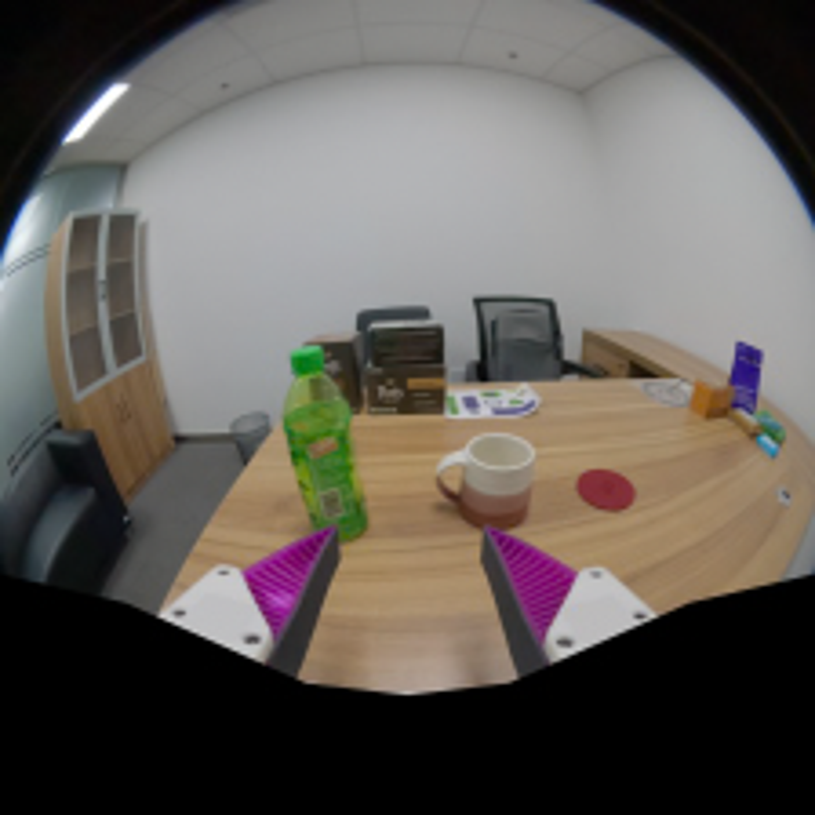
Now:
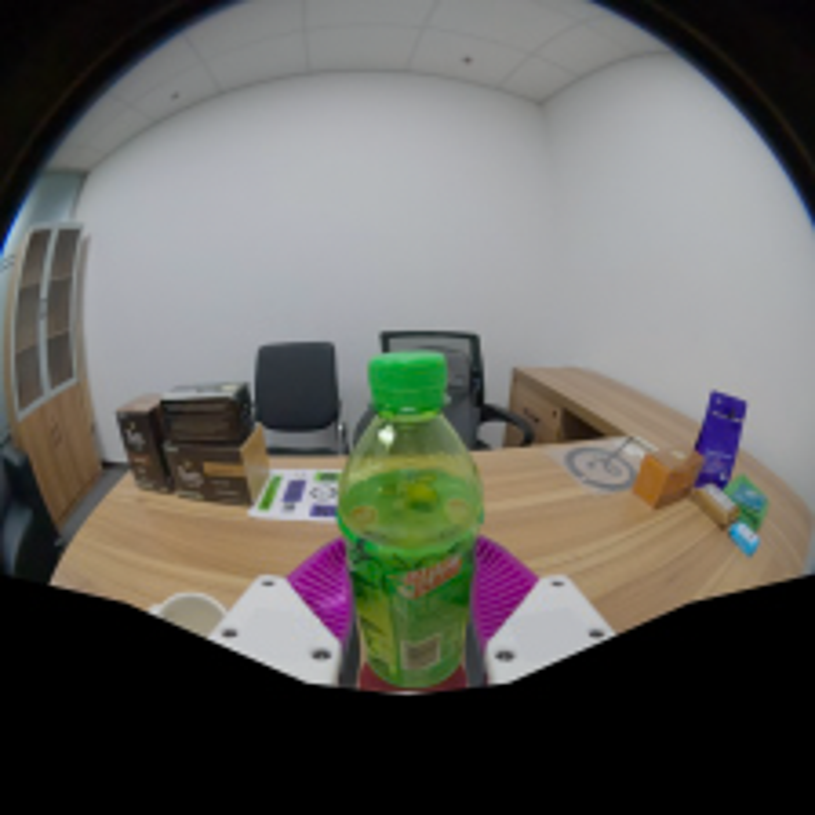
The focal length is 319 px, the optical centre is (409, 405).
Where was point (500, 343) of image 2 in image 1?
[566, 309]
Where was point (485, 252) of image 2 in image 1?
[549, 227]
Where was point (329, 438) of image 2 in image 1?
hidden
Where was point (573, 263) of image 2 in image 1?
[625, 237]
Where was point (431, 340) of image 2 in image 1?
[510, 304]
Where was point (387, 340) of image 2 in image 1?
[479, 304]
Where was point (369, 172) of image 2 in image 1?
[437, 155]
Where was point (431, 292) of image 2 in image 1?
[504, 263]
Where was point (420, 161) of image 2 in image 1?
[482, 145]
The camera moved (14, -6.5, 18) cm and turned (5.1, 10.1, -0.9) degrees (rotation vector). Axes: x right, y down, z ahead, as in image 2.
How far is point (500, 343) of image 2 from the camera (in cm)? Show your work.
In image 1: (566, 309)
Lens distortion: too large to triangulate
Depth by eye ≈ 173.9 cm
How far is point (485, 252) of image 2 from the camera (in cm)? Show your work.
In image 1: (549, 227)
Lens distortion: too large to triangulate
Depth by eye ≈ 156.7 cm
